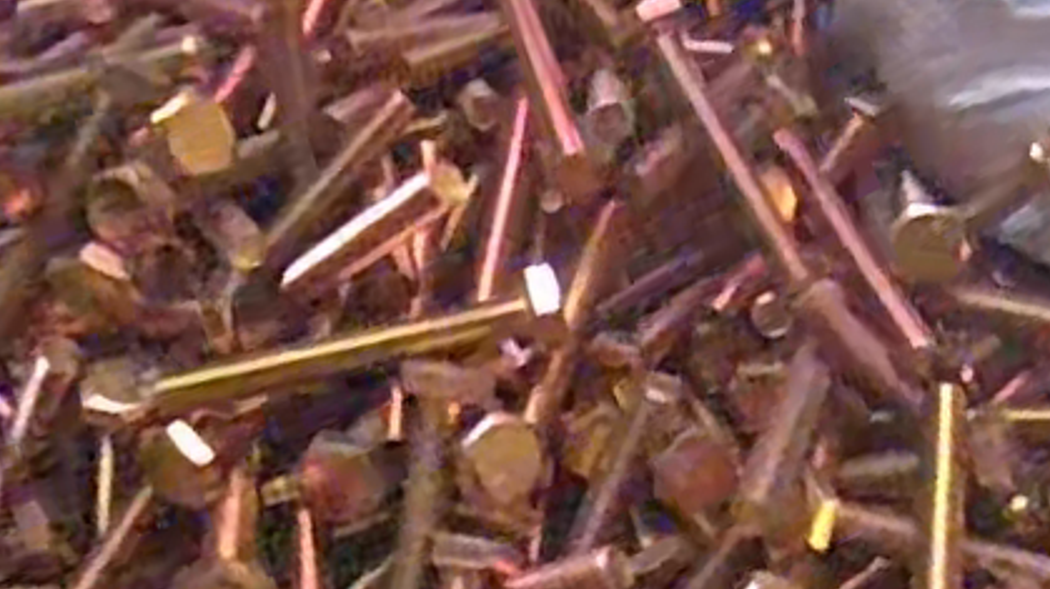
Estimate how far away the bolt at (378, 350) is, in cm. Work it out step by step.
Opposite edges: (150, 414), (562, 289)
Physical span ≈ 7.0 cm
Span in pixels = √((562 − 150)² + (414 − 289)²) = 431 px
Focal length ≈ 1480 px
Depth = focal length × physical span / span in pixels = 1480 × 7.0 / 431 = 24.0 cm
